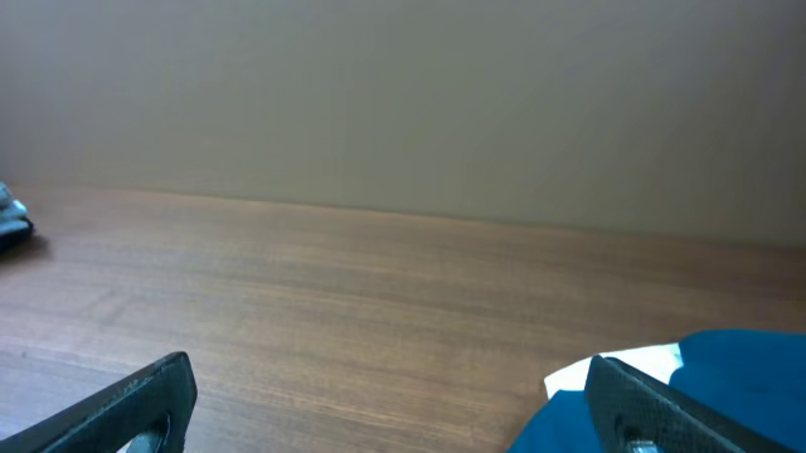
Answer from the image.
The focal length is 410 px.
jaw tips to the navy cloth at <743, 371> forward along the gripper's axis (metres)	0.164
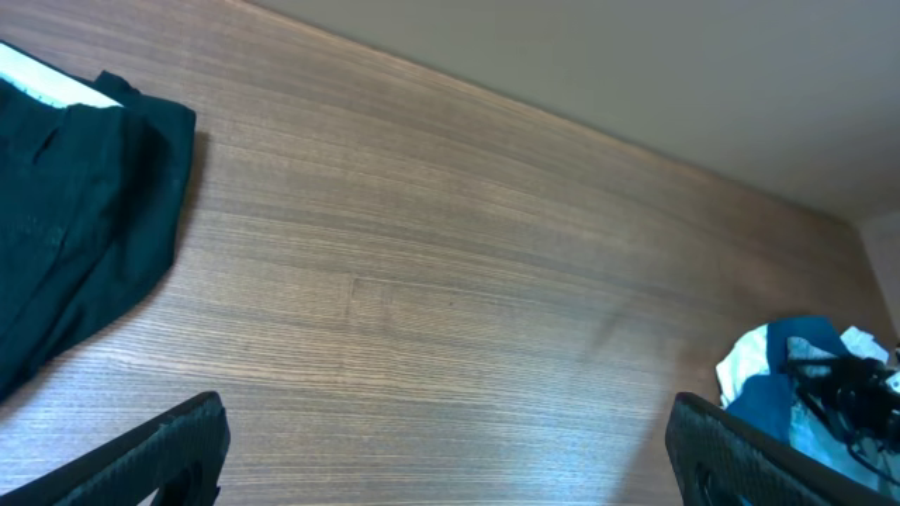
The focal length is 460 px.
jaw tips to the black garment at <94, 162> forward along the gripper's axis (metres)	0.236
